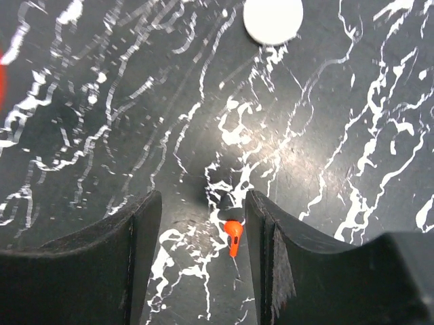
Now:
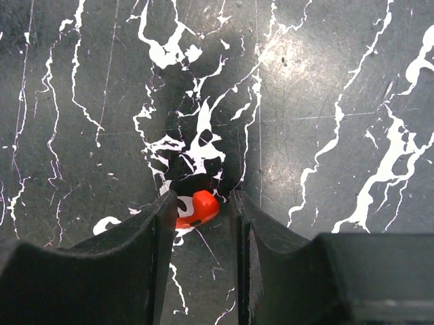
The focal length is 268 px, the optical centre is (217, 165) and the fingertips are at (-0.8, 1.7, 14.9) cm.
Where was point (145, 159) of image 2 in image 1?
[206, 193]
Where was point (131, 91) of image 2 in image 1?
[208, 154]
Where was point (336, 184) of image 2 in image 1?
[321, 225]
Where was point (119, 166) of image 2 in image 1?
[189, 196]
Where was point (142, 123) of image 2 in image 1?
[209, 172]
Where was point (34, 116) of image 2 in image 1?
[150, 159]
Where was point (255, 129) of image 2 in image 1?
[274, 184]
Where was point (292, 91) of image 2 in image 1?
[296, 165]
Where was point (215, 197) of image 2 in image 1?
[243, 225]
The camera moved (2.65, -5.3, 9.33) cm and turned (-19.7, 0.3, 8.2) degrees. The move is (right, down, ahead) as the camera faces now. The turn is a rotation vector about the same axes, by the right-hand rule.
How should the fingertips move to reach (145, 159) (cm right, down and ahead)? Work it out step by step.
Same point in image 1: (206, 193)
Lens distortion: small
With the camera's turn undone = (206, 193) rotated by (19.7, -0.3, -8.2) degrees = (202, 101)
Disparity in y = 101 − 159 = -58 px
Pixels from centre = 101 − 165 = -64 px
Depth = (focal length × move down − pixels from centre × move ahead) / disparity = (268 × (-5.3) − (-64) × 9.33) / (-58) = (-1420.4 − (-597.12)) / (-58) = -823.28 / (-58) = 14.2 cm
Right of the camera = (x − centre x) × depth / focal length = (145 − 217) × 14.2 / 268 = -3.8 cm
Down from the camera = (y − centre y) × depth / focal length = (159 − 165) × 14.2 / 268 = -0.3 cm
Offset = (right, down, depth) − fingertips = (-3.8, -0.3, 14.2) − (-0.8, 1.7, 14.9) = (-3.0, -2.0, -0.7) cm
Would the fingertips close on that exact spot? maybe
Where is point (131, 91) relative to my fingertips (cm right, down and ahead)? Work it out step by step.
Same point in image 1: (208, 154)
Lens distortion: small
With the camera's turn undone = (208, 154) rotated by (19.7, -0.3, -8.2) degrees = (197, 58)
Disparity in x = 197 − 131 = 66 px
Pixels from centre = 197 − 217 = -20 px
Depth = (focal length × move right − pixels from centre × move ahead) / disparity = (268 × 2.65 − (-20) × 9.33) / 66 = (710.2 − (-186.6)) / 66 = 896.8 / 66 = 13.6 cm
Right of the camera = (x − centre x) × depth / focal length = (131 − 217) × 13.6 / 268 = -4.4 cm
Down from the camera = (y − centre y) × depth / focal length = (91 − 165) × 13.6 / 268 = -3.8 cm
Offset = (right, down, depth) − fingertips = (-4.4, -3.8, 13.6) − (-0.8, 1.7, 14.9) = (-3.6, -5.5, -1.3) cm
Would the fingertips close on that exact spot? no
